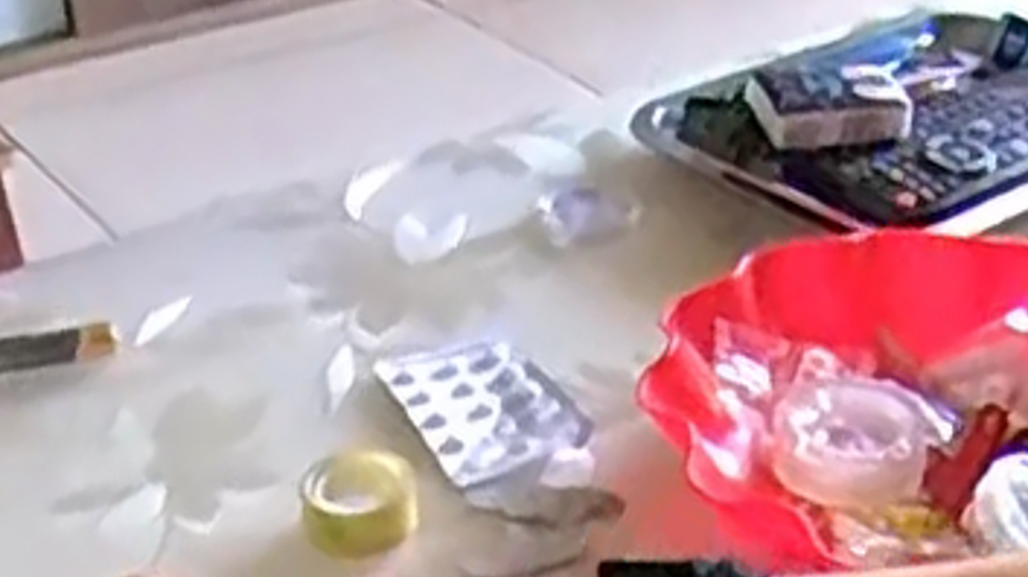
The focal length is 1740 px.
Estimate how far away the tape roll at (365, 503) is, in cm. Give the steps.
Edges: (300, 503), (417, 503)
True size ≈ 3.8 cm
Apparent size = 417 − 300 = 117 px
Depth = focal length × true size ÷ apparent size = 1740 × 3.8 ÷ 117 = 56.5 cm
